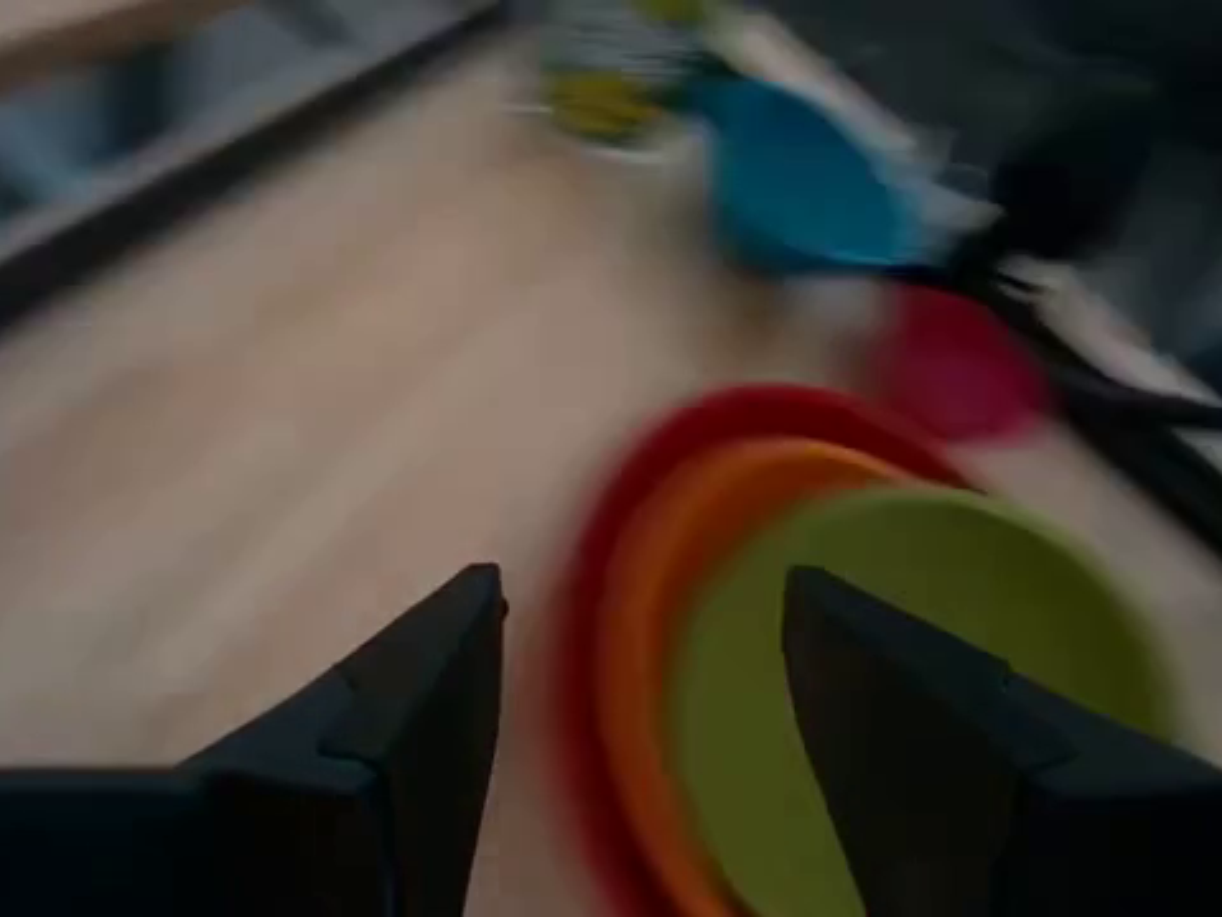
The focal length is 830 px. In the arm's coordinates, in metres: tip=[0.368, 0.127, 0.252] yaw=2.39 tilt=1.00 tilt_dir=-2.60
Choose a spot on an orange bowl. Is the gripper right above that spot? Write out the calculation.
Orange bowl: pixel (742, 485)
Where the gripper would land: (345, 871)
Error right in the image ≈ 0.121 m
Error up in the image ≈ 0.138 m
Image right, in the arm's axes = (cos(yaw), sin(yaw)) = (cos(2.39), sin(2.39)) = (-0.731, 0.683)
Image up, in the arm's axes = (-sin(yaw), cos(yaw)) = (-0.683, -0.731)
Move = error right × image right + error up × image up = 0.121 × (-0.731, 0.683) + 0.138 × (-0.683, -0.731) = (-0.183, -0.018) m
Goal = tip + move = (0.368, 0.127) + (-0.183, -0.018) = (0.185, 0.109) m
Distance to move = √((-0.183)² + (-0.018)²) = 0.184 m
Lined up (within 0.02 m)? 0.184 ≥ 0.02, so no
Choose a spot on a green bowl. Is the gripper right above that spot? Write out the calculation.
Green bowl: pixel (933, 546)
Where the gripper would land: (345, 871)
Error right in the image ≈ 0.199 m
Error up in the image ≈ 0.117 m
Image right, in the arm's axes = (cos(yaw), sin(yaw)) = (cos(2.39), sin(2.39)) = (-0.731, 0.683)
Image up, in the arm's axes = (-sin(yaw), cos(yaw)) = (-0.683, -0.731)
Move = error right × image right + error up × image up = 0.199 × (-0.731, 0.683) + 0.117 × (-0.683, -0.731) = (-0.225, 0.050) m
Goal = tip + move = (0.368, 0.127) + (-0.225, 0.050) = (0.143, 0.177) m
Distance to move = √((-0.225)² + 0.050²) = 0.230 m
Lined up (within 0.02 m)? 0.230 ≥ 0.02, so no
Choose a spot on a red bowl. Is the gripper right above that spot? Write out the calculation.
Red bowl: pixel (747, 411)
Where the gripper would land: (345, 871)
Error right in the image ≈ 0.120 m
Error up in the image ≈ 0.169 m
Image right, in the arm's axes = (cos(yaw), sin(yaw)) = (cos(2.39), sin(2.39)) = (-0.731, 0.683)
Image up, in the arm's axes = (-sin(yaw), cos(yaw)) = (-0.683, -0.731)
Move = error right × image right + error up × image up = 0.120 × (-0.731, 0.683) + 0.169 × (-0.683, -0.731) = (-0.203, -0.042) m
Goal = tip + move = (0.368, 0.127) + (-0.203, -0.042) = (0.165, 0.085) m
Distance to move = √((-0.203)² + (-0.042)²) = 0.207 m
Lined up (within 0.02 m)? 0.207 ≥ 0.02, so no
